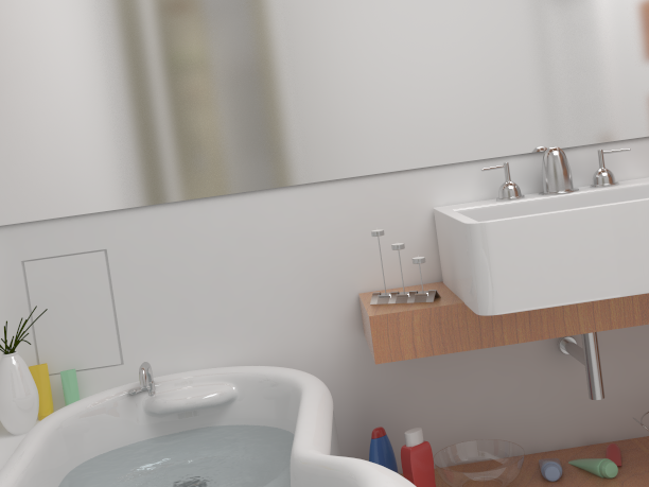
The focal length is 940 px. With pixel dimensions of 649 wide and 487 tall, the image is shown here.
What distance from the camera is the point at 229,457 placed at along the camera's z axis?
231cm

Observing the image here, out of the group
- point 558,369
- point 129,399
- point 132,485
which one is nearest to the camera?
point 132,485

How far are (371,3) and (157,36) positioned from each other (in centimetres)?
61

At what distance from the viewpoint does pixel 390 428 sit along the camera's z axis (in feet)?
9.08

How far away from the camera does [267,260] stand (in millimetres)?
2700

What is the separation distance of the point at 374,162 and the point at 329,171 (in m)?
0.13

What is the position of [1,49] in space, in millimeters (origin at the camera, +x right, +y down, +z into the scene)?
(-899, -540, 2602)

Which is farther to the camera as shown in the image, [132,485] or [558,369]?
[558,369]

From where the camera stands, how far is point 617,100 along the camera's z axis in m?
2.68

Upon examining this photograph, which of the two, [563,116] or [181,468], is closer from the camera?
[181,468]

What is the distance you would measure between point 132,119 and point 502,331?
46.0 inches

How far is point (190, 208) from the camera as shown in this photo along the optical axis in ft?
8.78

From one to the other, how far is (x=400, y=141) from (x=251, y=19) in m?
0.54

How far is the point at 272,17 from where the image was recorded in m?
2.62

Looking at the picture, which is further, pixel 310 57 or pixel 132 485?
pixel 310 57

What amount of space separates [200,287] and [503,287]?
36.5 inches

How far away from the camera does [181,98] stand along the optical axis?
2633 millimetres

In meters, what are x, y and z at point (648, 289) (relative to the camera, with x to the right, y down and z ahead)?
(0.75, 0.11, 2.19)

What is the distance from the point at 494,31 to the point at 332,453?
1293 millimetres

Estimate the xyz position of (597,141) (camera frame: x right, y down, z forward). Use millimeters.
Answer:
(788, -294, 2690)

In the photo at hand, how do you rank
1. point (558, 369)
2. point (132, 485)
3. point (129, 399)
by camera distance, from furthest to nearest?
point (558, 369) > point (129, 399) > point (132, 485)

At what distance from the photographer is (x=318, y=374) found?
2.74m

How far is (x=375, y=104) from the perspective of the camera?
265 cm
